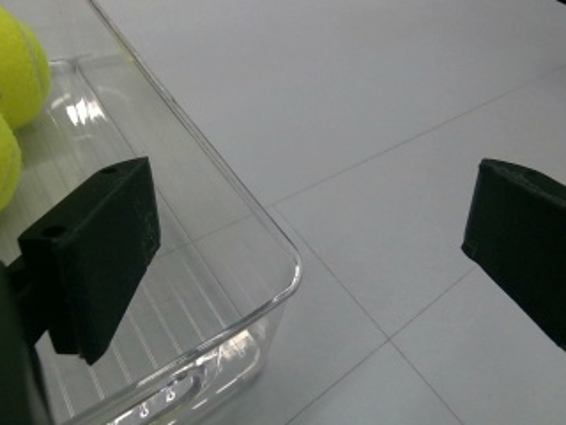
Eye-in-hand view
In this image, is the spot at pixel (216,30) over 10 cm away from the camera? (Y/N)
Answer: Y
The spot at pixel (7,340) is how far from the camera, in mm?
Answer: The spot at pixel (7,340) sits about 50 mm away.
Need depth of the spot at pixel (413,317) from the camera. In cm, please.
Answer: Depth: 17.9 cm.
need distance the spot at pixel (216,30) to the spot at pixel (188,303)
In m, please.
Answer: Roughly 0.253 m in a straight line.
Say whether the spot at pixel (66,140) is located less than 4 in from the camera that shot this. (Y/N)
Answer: N
